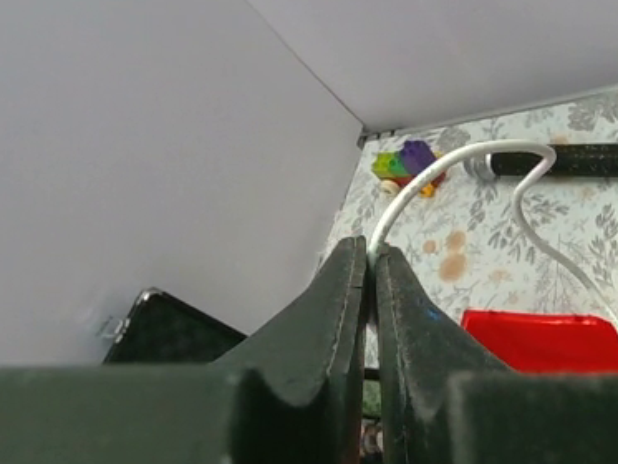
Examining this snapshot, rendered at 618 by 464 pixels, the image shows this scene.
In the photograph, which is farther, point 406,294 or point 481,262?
point 481,262

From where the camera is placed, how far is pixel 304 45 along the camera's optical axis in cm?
97.4

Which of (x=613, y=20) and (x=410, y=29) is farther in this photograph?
(x=410, y=29)

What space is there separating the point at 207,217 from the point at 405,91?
0.361 metres

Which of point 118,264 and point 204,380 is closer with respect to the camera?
point 204,380

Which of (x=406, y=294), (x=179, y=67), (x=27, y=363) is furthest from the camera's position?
(x=179, y=67)

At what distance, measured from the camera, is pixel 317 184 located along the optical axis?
39.91 inches

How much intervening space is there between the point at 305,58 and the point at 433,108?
0.213 metres

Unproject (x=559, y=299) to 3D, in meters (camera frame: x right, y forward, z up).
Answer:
(0.269, 0.680, -0.072)

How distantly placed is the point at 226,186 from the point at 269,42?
236 millimetres

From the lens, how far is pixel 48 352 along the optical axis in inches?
28.31

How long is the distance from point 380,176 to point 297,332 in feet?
2.824

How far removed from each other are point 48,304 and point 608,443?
29.58 inches

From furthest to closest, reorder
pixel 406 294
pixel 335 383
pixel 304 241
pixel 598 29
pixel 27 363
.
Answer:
pixel 304 241 > pixel 598 29 > pixel 27 363 > pixel 406 294 > pixel 335 383

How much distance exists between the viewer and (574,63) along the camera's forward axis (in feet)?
2.671

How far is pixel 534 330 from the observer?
2.001 ft

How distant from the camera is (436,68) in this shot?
3.008ft

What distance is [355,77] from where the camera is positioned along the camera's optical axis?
99.5 centimetres

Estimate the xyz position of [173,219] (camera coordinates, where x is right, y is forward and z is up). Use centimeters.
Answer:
(-16.7, 83.1, 1.7)

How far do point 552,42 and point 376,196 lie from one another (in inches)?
13.23

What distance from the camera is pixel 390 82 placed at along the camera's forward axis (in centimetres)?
97.8

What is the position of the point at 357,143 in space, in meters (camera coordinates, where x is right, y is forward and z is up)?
(0.082, 1.086, 0.150)

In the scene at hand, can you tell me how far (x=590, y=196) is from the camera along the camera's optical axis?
2.364 feet
